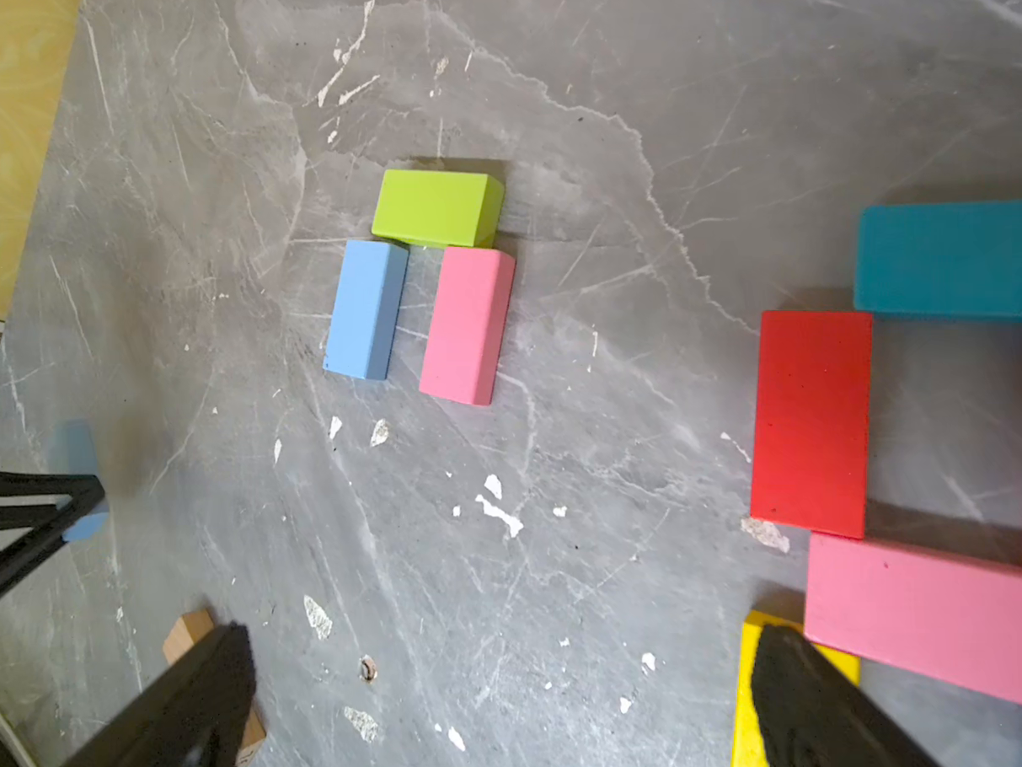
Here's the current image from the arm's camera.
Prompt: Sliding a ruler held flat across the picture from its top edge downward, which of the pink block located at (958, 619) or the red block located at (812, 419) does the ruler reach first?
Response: the red block

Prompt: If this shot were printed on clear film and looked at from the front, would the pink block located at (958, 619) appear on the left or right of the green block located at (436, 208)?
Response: right

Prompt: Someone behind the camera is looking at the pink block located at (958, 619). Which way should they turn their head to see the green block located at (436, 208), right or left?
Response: left

